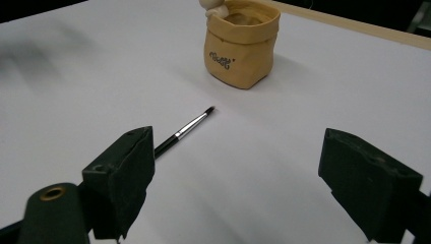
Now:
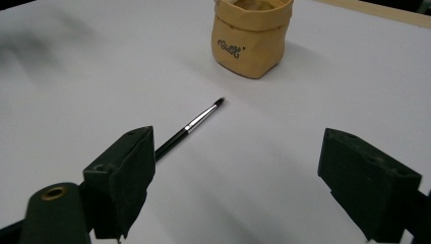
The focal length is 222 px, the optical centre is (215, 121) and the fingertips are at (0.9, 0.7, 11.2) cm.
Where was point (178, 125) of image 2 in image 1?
[168, 132]
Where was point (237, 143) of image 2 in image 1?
[226, 150]
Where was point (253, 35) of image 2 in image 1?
[242, 47]
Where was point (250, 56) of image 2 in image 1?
[240, 67]
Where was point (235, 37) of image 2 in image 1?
[225, 49]
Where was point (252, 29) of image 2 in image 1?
[241, 43]
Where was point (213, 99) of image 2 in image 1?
[204, 107]
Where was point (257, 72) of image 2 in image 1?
[247, 83]
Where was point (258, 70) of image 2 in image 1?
[248, 81]
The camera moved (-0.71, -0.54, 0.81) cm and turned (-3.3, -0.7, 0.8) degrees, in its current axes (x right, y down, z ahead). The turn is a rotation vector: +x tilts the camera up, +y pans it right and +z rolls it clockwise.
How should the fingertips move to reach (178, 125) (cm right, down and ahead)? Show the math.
Same point in image 1: (168, 132)
Lens distortion: small
With the camera's turn undone = (168, 132) rotated by (3.3, 0.7, -0.8) degrees = (171, 120)
Disparity in x = 171 - 178 = -7 px, too small to triangulate
Depth ≈ 21.5 cm
Right of the camera = (x - centre x) · depth / focal length = (178 - 215) · 21.5 / 222 = -3.6 cm
Down from the camera = (y - centre y) · depth / focal length = (125 - 121) · 21.5 / 222 = 0.4 cm
Offset = (right, down, depth) - fingertips = (-3.6, 0.4, 21.5) - (0.9, 0.7, 11.2) = (-4.5, -0.3, 10.3) cm
Between the fingers? no
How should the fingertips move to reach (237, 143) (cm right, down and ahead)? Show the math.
Same point in image 1: (226, 150)
Lens distortion: small
With the camera's turn undone = (226, 150) rotated by (3.3, 0.7, -0.8) degrees = (229, 137)
Disparity in x = 229 - 237 = -8 px, too small to triangulate
Depth ≈ 19.7 cm
Right of the camera = (x - centre x) · depth / focal length = (237 - 215) · 19.7 / 222 = 2.0 cm
Down from the camera = (y - centre y) · depth / focal length = (143 - 121) · 19.7 / 222 = 2.0 cm
Offset = (right, down, depth) - fingertips = (2.0, 2.0, 19.7) - (0.9, 0.7, 11.2) = (1.1, 1.3, 8.5) cm
Between the fingers? no
